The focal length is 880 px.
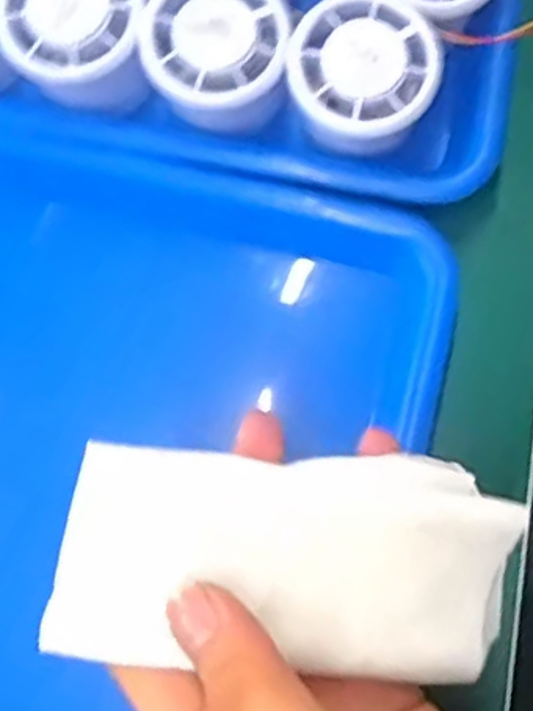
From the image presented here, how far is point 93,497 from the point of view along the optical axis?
258mm

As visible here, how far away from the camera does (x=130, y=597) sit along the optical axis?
254 millimetres

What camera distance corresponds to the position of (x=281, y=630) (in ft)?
0.884

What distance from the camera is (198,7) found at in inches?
12.77

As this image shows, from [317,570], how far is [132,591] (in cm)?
5.6

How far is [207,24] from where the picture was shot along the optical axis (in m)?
0.324

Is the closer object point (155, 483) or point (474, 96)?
point (155, 483)

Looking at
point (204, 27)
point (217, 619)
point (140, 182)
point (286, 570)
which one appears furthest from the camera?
point (140, 182)

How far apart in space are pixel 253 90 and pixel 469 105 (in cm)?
9.3

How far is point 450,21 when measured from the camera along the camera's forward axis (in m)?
0.328

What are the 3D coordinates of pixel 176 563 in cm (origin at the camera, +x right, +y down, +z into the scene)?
(-2.5, 5.9, 26.1)

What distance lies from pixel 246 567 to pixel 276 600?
14 millimetres

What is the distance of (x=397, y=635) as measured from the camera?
283 mm

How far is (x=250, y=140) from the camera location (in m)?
0.356

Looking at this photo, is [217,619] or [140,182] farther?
[140,182]

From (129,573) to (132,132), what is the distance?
18.1cm

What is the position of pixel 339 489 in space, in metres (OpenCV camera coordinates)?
(0.023, 0.041, 0.278)

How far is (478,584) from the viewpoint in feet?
0.944

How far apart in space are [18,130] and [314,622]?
0.222 meters

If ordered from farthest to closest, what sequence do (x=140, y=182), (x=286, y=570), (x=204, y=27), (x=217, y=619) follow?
(x=140, y=182) > (x=204, y=27) > (x=286, y=570) > (x=217, y=619)

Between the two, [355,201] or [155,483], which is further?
[355,201]

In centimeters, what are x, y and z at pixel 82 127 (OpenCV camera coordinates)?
(-7.4, -9.2, 35.4)

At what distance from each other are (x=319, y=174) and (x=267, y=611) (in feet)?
0.555
